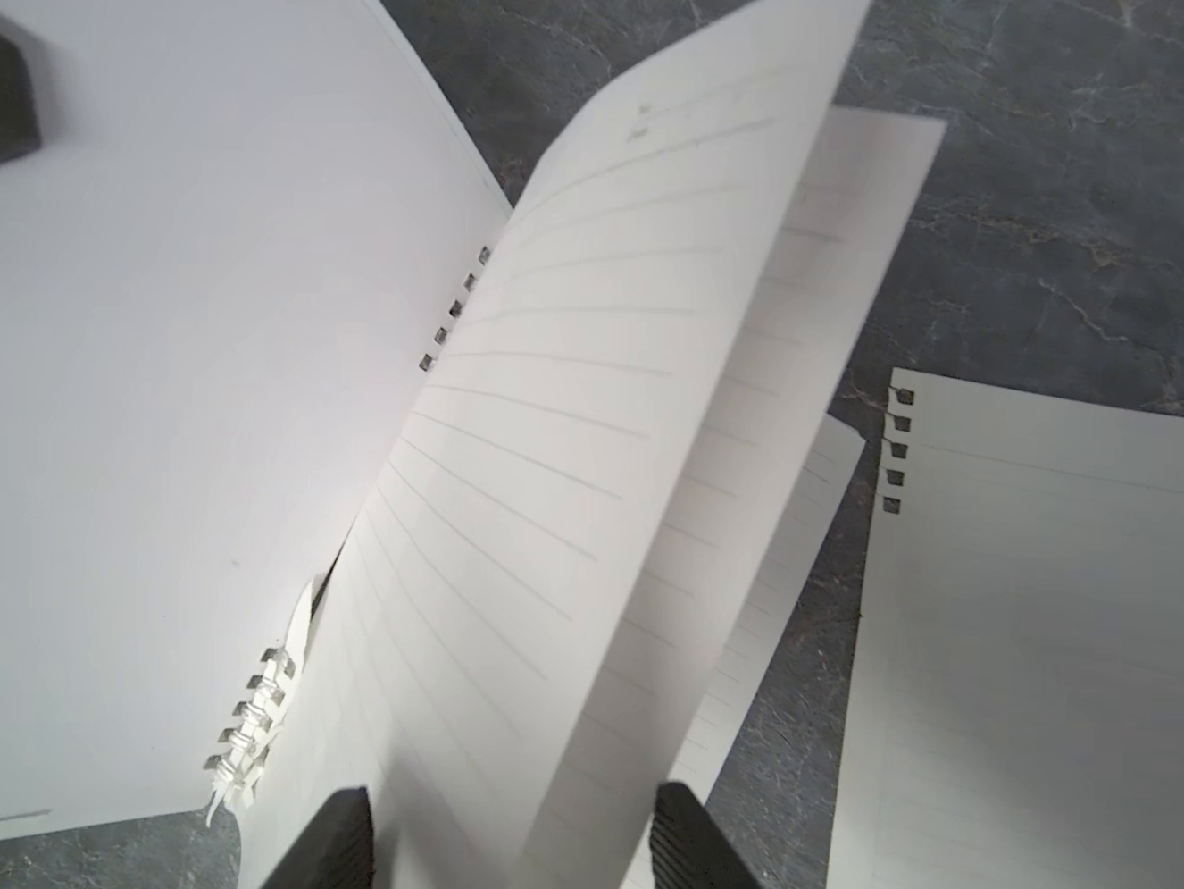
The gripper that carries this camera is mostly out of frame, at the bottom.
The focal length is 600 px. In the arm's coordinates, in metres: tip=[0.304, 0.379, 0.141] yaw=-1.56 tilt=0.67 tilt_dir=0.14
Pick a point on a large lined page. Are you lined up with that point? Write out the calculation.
Large lined page: pixel (1108, 843)
Where the gripper would land, going straight down: (512, 841)
Error right in the picture ≈ 0.184 m
Error up in the picture ≈ -0.031 m
Picture right, in the arm's axes = (cos(yaw), sin(yaw)) = (cos(-1.56), sin(-1.56)) = (0.011, -1.000)
Picture up, in the arm's axes = (-sin(yaw), cos(yaw)) = (1.000, 0.011)
Move = error right · picture right + error up · picture up = 0.184 · (0.011, -1.000) + (-0.031) · (1.000, 0.011) = (-0.029, -0.184) m
Goal = tip + move = (0.304, 0.379) + (-0.029, -0.184) = (0.275, 0.195) m
Distance to move = √((-0.029)² + (-0.184)²) = 0.186 m
Lined up (within 0.02 m)? 0.186 ≥ 0.02, so no
